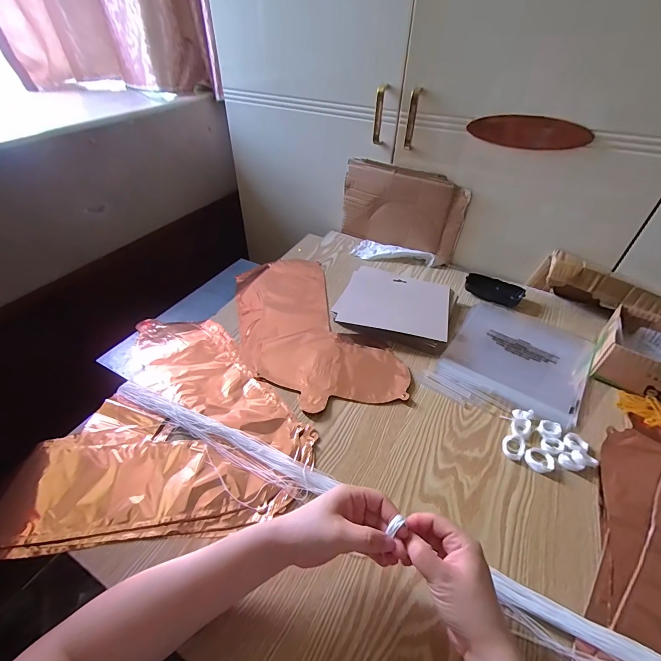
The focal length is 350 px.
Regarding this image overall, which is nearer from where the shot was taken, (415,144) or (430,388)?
(430,388)

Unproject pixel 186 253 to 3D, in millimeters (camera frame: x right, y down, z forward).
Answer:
(-454, -239, 1088)

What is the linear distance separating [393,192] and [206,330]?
519mm

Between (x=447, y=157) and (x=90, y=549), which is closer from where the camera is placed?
(x=90, y=549)

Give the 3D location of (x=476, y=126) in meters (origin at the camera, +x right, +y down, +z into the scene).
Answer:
(0.268, -0.373, 0.671)

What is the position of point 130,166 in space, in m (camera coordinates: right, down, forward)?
(-0.533, -0.436, 0.926)

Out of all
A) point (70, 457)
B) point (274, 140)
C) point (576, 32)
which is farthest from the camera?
point (274, 140)

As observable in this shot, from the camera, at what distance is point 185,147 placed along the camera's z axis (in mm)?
1054

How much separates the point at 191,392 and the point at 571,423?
0.562 meters

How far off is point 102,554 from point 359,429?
0.340 m

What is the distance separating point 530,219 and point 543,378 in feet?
1.114

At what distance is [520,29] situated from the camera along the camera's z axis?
1.950 ft

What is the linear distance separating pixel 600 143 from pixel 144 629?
0.893 metres

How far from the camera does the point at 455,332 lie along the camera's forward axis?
2.167ft

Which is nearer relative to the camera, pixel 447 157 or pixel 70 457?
pixel 70 457

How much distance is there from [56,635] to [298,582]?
21.5 centimetres

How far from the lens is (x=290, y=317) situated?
0.680m

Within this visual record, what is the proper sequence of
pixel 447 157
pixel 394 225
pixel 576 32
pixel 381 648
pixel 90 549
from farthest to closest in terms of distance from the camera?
1. pixel 394 225
2. pixel 447 157
3. pixel 576 32
4. pixel 90 549
5. pixel 381 648

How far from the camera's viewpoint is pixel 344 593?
1.160ft

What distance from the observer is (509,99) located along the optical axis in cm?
64.1

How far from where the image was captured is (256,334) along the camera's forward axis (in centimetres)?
64.7

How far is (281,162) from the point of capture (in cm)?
117.0

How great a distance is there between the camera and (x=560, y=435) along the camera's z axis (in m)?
0.499
